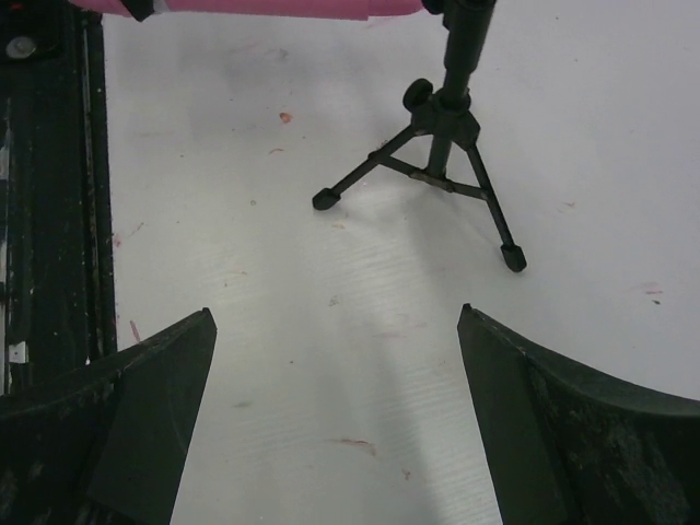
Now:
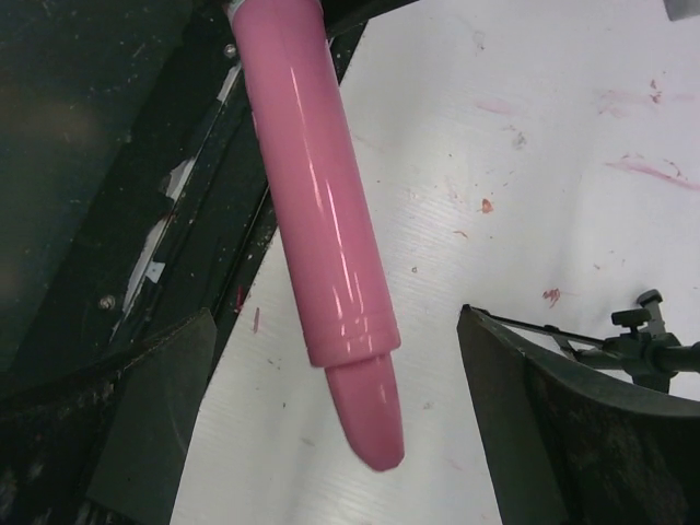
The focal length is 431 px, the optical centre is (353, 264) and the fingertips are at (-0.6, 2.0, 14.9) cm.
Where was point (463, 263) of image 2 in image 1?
[292, 171]
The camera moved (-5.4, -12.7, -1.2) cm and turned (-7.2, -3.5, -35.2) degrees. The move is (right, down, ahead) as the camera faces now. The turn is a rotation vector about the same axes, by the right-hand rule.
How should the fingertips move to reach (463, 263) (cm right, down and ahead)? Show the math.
Same point in image 1: (292, 171)
Lens distortion: small
Corrected for the turn = (292, 171) rotated by (7.2, 3.5, 35.2) degrees = (399, 105)
Shift in y = 105 - 263 = -158 px
Pixels from centre = 105 - 264 = -159 px
Depth = (focal length * move down - pixels from centre * move ahead) / shift = (431 * (-12.7) - (-159) * (-1.2)) / (-158) = (-5473.7 - 190.8) / (-158) = -5664.5 / (-158) = 35.9 cm
Right of the camera = (x - centre x) * depth / focal length = (463 - 353) * 35.9 / 431 = 9.2 cm
Down from the camera = (y - centre y) * depth / focal length = (263 - 264) * 35.9 / 431 = -0.1 cm
From the fingertips = (right, down, depth) - fingertips = (9.2, -0.1, 35.9) - (-0.6, 2.0, 14.9) = (9.8, -2.1, 21.0) cm
Between the fingers? no
